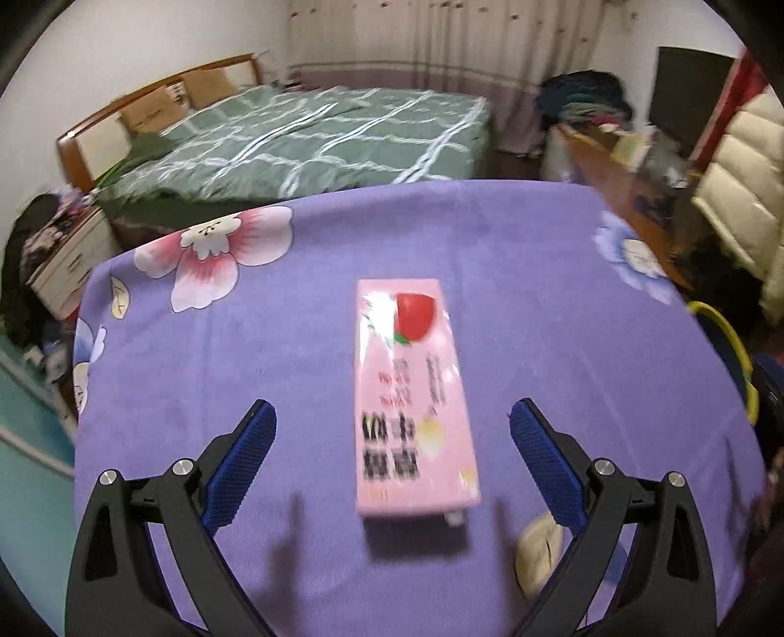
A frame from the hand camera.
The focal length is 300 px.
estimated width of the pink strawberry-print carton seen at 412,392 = 4.7 centimetres
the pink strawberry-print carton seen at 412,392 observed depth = 12.7 centimetres
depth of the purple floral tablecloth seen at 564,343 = 19.3 centimetres
